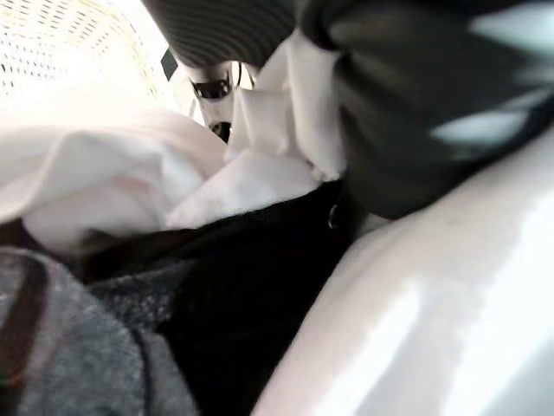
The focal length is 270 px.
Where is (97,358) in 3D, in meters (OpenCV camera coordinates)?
(-0.050, 0.036, 0.074)

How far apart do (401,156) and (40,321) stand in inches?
4.03

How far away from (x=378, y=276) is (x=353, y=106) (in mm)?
43

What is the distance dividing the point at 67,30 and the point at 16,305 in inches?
14.19

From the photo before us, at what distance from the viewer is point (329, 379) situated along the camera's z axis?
6.4cm

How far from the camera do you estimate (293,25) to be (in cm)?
7.6

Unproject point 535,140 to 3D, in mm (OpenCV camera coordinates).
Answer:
(55, -18, 60)

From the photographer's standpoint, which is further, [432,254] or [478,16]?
[432,254]

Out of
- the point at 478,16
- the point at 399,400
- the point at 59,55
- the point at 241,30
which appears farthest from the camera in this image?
the point at 59,55

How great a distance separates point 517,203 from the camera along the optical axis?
5.8 centimetres

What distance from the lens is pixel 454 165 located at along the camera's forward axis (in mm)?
64

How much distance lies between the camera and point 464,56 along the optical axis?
4.9cm

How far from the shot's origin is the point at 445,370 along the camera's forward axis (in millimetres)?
60

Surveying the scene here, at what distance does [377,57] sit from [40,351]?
108 millimetres

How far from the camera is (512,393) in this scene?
0.197 feet

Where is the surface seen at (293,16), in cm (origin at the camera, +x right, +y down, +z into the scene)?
(0.3, -5.8, 7.7)

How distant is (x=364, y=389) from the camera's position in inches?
2.47

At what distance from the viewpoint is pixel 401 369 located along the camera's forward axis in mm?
63

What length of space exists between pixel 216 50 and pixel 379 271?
8.6 cm

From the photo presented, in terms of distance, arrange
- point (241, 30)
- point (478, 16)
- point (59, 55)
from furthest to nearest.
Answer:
point (59, 55), point (241, 30), point (478, 16)

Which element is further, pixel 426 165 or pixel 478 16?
pixel 426 165
